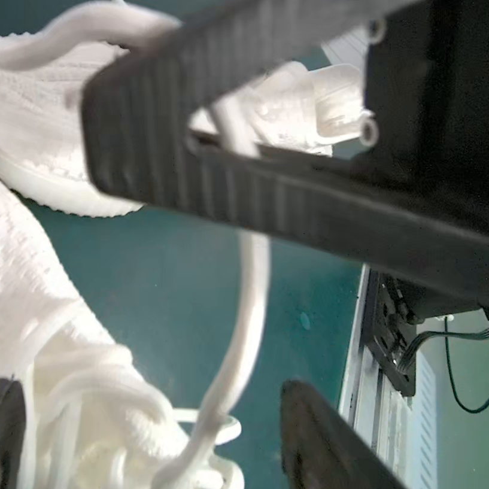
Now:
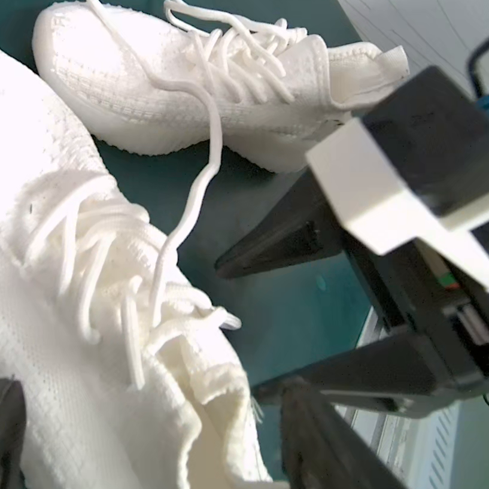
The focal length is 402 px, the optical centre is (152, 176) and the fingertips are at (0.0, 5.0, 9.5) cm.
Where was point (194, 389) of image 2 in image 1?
out of view
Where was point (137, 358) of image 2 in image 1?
out of view
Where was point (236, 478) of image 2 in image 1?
out of view
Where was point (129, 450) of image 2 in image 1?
out of view
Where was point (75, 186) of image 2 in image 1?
[29, 317]
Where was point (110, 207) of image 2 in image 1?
[83, 354]
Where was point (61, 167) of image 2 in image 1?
[7, 287]
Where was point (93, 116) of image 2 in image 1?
[43, 185]
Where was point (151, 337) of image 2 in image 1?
out of view
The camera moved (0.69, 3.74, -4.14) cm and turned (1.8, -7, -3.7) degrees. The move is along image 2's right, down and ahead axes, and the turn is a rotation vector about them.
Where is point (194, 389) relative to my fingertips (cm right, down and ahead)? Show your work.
In image 1: out of view, so can't triangulate
Depth by eye ≈ 13.2 cm
Right of the camera ≈ 1.4 cm
Down from the camera ≈ 6.6 cm
Offset = (right, down, depth) − fingertips = (1.4, 6.6, 13.2) − (0.0, 5.0, 9.5) = (1.4, 1.6, 3.7) cm
Would the fingertips close on that exact spot? no
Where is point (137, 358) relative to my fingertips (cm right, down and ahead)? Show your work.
In image 1: out of view, so can't triangulate
Depth by eye ≈ 12.7 cm
Right of the camera ≈ -0.5 cm
Down from the camera ≈ 5.4 cm
Offset = (right, down, depth) − fingertips = (-0.5, 5.4, 12.7) − (0.0, 5.0, 9.5) = (-0.5, 0.4, 3.2) cm
Would the fingertips close on that exact spot? no
